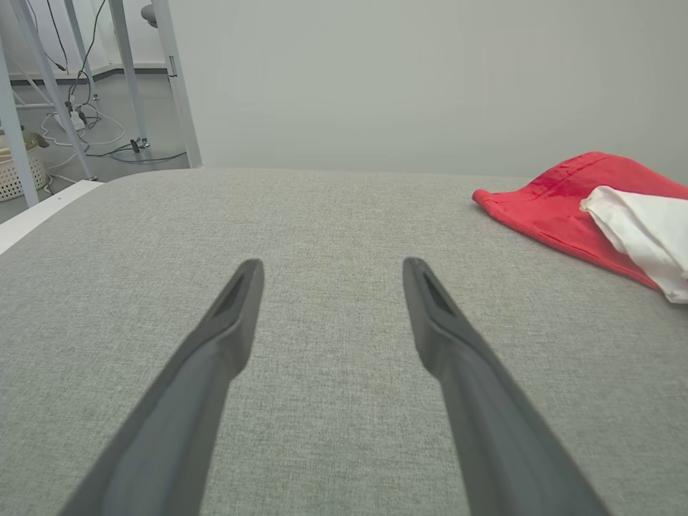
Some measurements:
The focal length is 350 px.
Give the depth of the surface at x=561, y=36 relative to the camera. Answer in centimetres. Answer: Depth: 53.1 centimetres.
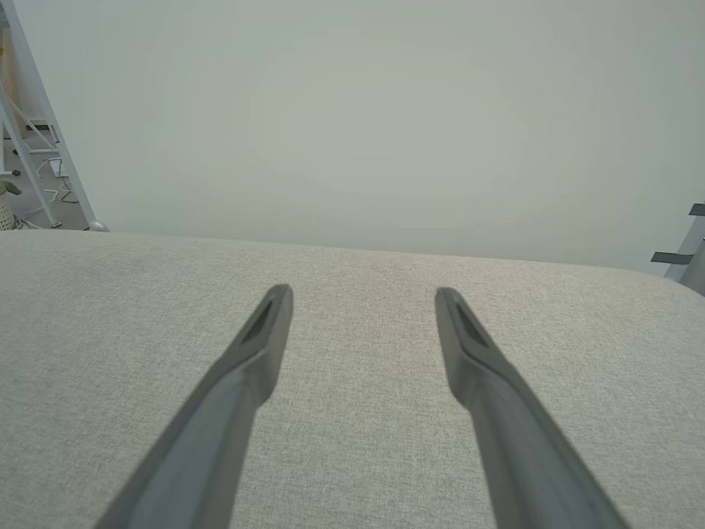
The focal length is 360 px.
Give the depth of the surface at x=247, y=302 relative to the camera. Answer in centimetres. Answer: Depth: 36.5 centimetres.
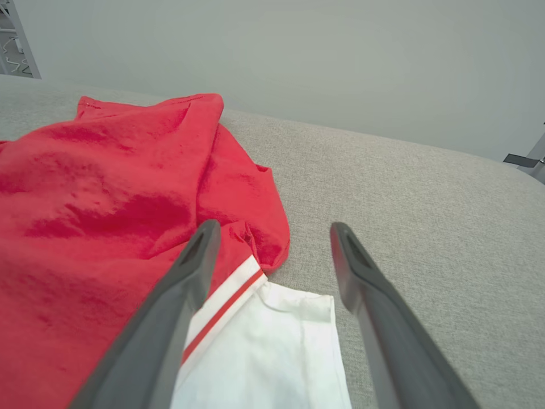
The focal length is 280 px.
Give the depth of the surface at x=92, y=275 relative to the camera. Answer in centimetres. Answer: Depth: 14.3 centimetres.
